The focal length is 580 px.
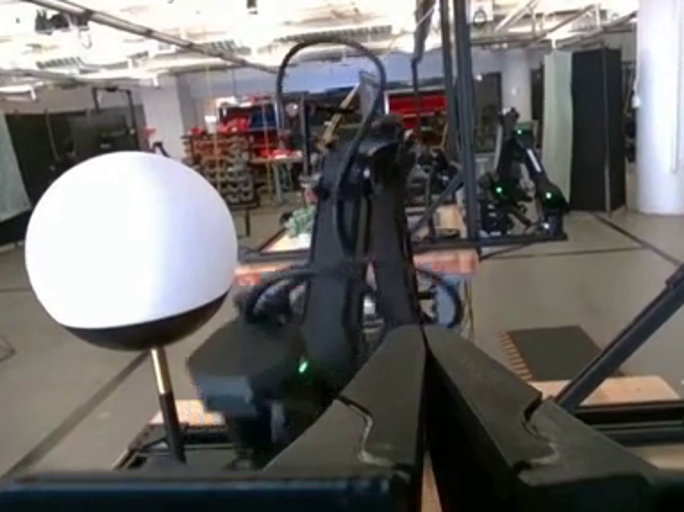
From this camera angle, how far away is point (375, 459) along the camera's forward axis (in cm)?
5.9

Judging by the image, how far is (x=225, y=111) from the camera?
5.02 metres

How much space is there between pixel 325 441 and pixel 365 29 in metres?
5.41

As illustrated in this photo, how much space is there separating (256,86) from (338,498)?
18.165 ft

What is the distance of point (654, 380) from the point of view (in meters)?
0.81

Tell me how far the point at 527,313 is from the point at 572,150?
2.37 metres

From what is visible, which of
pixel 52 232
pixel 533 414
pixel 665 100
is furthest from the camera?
pixel 665 100

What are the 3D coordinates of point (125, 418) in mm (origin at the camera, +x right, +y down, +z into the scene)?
(-1036, 784, 2853)

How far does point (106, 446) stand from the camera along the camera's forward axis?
2.61m

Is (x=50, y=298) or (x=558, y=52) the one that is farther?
(x=558, y=52)

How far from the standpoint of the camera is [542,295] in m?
3.51

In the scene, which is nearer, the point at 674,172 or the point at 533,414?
the point at 533,414

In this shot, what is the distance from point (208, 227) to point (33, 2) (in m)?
5.36

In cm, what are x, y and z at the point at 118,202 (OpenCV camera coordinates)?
(-20.6, -5.0, 55.0)

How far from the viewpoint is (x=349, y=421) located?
0.223 feet

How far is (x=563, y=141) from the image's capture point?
4.89 m

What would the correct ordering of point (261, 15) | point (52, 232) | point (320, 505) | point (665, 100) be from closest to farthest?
point (320, 505) → point (52, 232) → point (665, 100) → point (261, 15)

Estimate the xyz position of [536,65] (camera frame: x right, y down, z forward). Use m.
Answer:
(1.745, -1.708, 5.055)

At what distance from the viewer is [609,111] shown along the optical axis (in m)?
4.78

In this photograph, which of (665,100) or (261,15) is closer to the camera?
(665,100)

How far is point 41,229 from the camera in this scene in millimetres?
546

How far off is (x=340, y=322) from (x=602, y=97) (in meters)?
5.12

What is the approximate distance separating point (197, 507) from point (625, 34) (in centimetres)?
580.6
